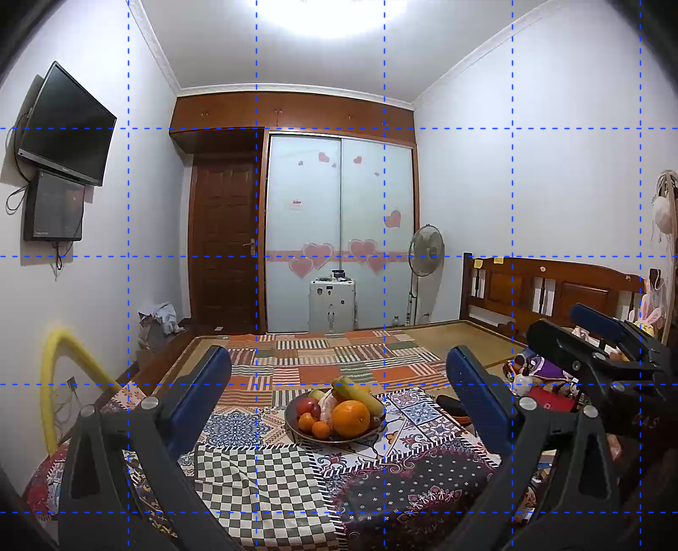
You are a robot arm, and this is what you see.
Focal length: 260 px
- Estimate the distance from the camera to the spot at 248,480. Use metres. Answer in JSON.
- {"value_m": 0.27}
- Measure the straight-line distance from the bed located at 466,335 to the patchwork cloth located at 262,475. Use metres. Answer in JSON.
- {"value_m": 1.51}
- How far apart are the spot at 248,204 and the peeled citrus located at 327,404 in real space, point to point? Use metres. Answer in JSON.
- {"value_m": 2.69}
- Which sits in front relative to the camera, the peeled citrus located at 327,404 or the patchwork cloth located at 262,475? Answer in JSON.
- {"value": "patchwork cloth"}
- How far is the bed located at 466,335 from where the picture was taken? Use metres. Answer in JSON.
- {"value_m": 1.49}
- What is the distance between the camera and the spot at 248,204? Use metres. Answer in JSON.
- {"value_m": 2.72}
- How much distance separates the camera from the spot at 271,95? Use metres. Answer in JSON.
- {"value_m": 2.09}
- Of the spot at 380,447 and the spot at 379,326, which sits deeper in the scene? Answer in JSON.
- {"value": "spot at 379,326"}
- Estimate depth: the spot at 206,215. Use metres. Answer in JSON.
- {"value_m": 2.63}
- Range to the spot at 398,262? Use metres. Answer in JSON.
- {"value_m": 2.54}
